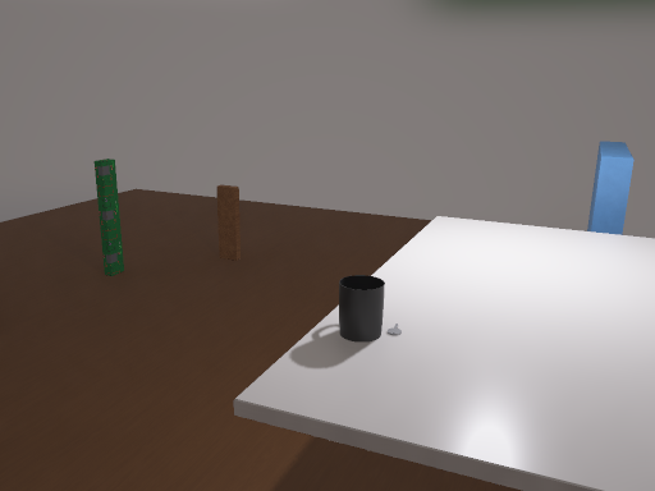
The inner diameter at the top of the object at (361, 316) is 8.2 centimetres.
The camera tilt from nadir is 74 degrees.
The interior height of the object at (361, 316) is 10.2 centimetres.
